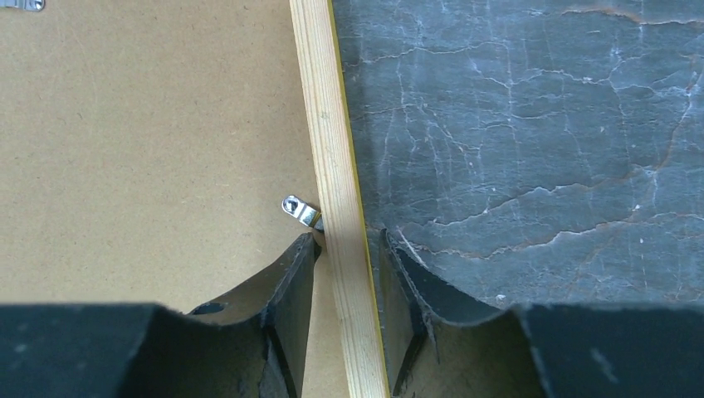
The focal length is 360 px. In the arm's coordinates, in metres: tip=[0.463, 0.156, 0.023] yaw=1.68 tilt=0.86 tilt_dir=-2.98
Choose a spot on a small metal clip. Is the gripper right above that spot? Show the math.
Small metal clip: at (294, 206)
Going straight down, the gripper lands at: (346, 239)
Offset right in the picture: about -0.024 m
Offset up in the picture: about 0.014 m
Picture right, in the arm's axes = (cos(yaw), sin(yaw)) = (cos(1.68), sin(1.68)) = (-0.109, 0.994)
Picture up, in the arm's axes = (-sin(yaw), cos(yaw)) = (-0.994, -0.109)
Move = offset right * picture right + offset up * picture up = -0.024 * (-0.109, 0.994) + 0.014 * (-0.994, -0.109) = (-0.011, -0.025) m
New position = tip + move = (0.463, 0.156) + (-0.011, -0.025) = (0.452, 0.131) m
Distance to move = sqrt((-0.011)^2 + (-0.025)^2) = 0.027 m
Lined up (within 0.02 m)? 0.027 >= 0.02, so no
